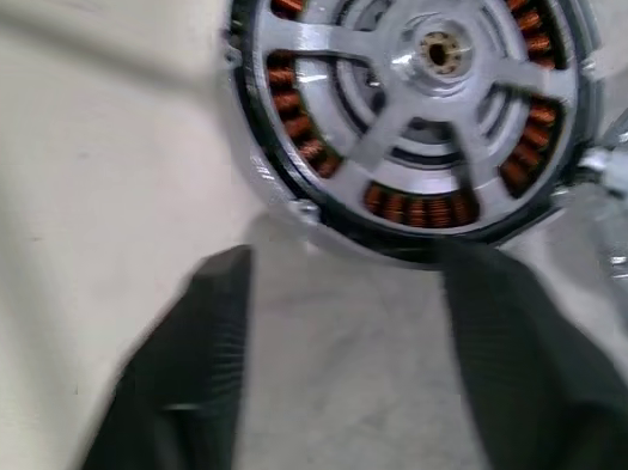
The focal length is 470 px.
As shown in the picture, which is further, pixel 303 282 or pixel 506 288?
pixel 303 282

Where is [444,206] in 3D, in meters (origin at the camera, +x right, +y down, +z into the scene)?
(0.031, -0.007, 0.114)

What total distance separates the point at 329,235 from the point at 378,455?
2.64 inches

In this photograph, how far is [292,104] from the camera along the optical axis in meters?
0.106

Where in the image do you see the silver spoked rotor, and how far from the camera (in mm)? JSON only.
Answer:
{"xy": [427, 61], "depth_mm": 109}

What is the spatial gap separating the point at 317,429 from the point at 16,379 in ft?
0.252

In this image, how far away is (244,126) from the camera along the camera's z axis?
104mm

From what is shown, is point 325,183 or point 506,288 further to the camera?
point 325,183

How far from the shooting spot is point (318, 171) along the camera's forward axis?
0.353 ft

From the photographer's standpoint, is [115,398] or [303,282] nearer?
[115,398]

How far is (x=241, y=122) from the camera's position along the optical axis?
0.342ft

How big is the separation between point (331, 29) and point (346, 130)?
23mm

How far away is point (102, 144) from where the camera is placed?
118mm

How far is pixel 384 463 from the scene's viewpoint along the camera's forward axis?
0.131 m

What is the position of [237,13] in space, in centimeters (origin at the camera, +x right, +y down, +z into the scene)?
(-1.7, -5.0, 10.3)

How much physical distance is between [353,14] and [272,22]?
2.0 cm

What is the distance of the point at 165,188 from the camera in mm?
121

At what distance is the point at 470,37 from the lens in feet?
0.363
